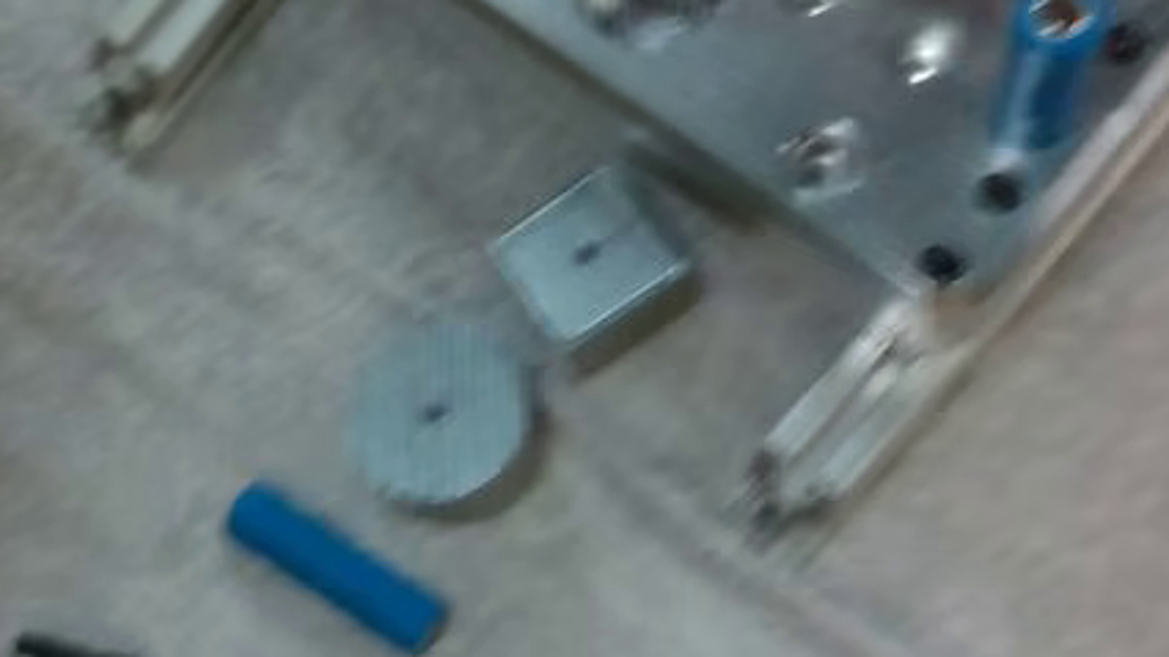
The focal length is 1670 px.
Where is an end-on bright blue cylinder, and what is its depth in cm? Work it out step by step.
Pixel: (1063, 20)
Edge pixels: (1011, 54), (1089, 69)
Size in the image = sqrt((1089 - 1011)^2 + (69 - 54)^2) = 79 px
Actual size ≈ 1.6 cm
Depth = focal length * actual size / size in the image = 1670 * 1.6 / 79 = 33.8 cm
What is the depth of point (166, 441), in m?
0.484
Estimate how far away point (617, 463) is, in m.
0.456
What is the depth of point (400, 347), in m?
0.446
